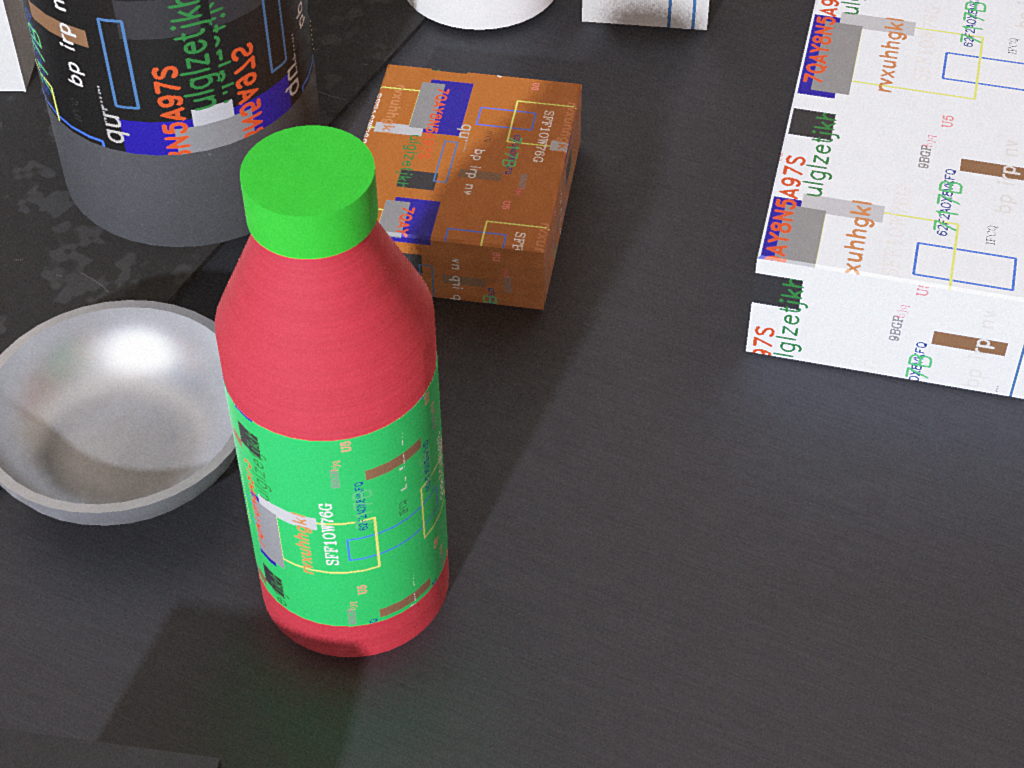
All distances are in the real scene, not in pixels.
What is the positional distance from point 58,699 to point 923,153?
0.305 m

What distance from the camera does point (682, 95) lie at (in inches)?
26.88

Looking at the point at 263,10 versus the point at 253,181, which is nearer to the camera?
the point at 253,181

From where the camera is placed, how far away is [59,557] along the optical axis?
551mm

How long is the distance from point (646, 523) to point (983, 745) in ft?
0.370

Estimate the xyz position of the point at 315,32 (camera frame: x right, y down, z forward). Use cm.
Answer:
(-7.2, -12.8, 70.4)

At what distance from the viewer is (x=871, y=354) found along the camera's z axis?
588mm

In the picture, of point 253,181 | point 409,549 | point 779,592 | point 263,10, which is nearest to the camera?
point 253,181

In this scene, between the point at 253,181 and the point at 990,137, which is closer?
the point at 253,181

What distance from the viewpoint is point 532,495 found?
22.24 inches

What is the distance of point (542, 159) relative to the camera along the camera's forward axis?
0.621m

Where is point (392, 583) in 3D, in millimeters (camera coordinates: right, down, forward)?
(-31, 52, 508)

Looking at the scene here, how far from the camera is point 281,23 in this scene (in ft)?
1.939

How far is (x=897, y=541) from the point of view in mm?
553

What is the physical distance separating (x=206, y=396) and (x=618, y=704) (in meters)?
0.157

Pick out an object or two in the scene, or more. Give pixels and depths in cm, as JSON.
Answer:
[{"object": "bottle", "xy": [334, 401], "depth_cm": 44.9}, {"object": "bowl", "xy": [114, 413], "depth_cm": 57.9}]

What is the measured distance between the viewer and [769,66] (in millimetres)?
693

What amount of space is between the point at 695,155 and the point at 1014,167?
11.4 centimetres
